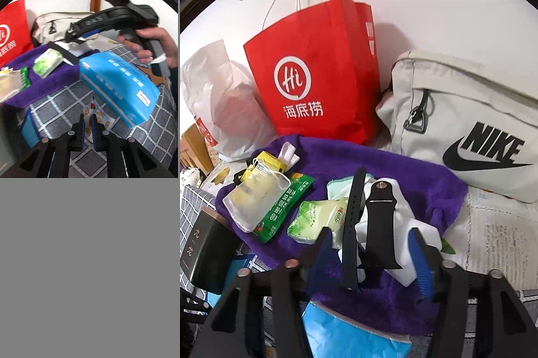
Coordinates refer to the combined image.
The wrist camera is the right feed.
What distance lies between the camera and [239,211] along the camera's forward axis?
204 millimetres

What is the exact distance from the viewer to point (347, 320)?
93 mm

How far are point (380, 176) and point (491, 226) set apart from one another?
0.592 ft

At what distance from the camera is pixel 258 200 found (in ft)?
0.73

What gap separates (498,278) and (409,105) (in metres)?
0.23

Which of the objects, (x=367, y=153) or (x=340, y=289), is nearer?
(x=340, y=289)

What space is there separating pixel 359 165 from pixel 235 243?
0.793 feet

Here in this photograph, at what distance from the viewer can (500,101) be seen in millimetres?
149

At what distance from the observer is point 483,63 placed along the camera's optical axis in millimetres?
212

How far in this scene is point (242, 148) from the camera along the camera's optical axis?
0.34 m

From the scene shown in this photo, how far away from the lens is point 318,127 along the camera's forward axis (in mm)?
301

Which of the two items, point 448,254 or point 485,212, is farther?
point 485,212

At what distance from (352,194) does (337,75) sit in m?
0.17

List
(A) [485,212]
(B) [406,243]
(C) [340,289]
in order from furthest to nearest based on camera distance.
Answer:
(A) [485,212] > (C) [340,289] > (B) [406,243]

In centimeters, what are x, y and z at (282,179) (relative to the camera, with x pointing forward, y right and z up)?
(25.2, -12.2, 0.1)

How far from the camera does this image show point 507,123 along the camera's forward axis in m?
0.15

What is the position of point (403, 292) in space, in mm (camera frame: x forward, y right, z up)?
(120, 38, -99)
